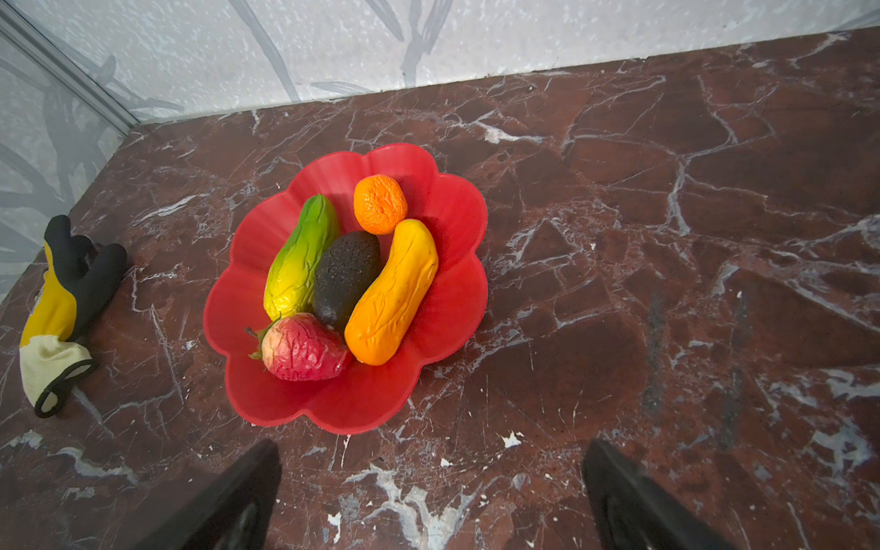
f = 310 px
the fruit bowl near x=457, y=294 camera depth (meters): 0.249
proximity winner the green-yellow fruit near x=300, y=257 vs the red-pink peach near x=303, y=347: red-pink peach
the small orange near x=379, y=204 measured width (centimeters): 4.7
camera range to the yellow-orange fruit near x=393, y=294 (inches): 9.8
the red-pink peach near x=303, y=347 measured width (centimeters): 6.2
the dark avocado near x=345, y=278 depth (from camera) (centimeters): 26.2
